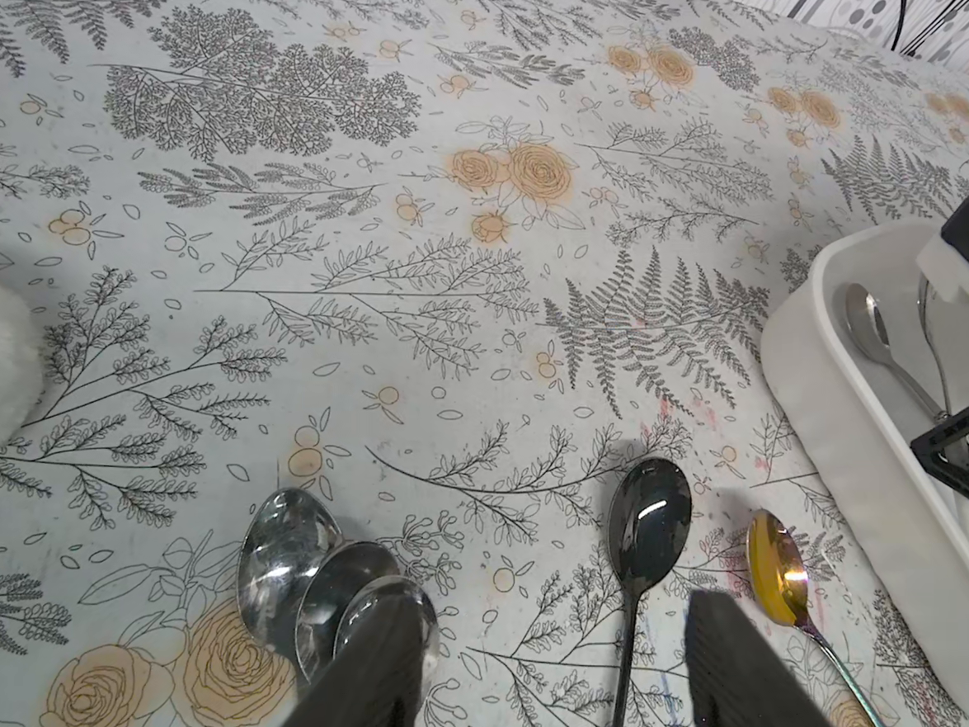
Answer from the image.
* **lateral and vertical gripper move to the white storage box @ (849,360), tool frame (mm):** 141 to the right / 52 down
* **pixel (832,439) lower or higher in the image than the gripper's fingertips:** higher
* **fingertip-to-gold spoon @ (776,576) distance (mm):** 200
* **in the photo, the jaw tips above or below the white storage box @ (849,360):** below
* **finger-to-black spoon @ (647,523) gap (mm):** 157
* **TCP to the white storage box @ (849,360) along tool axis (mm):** 158
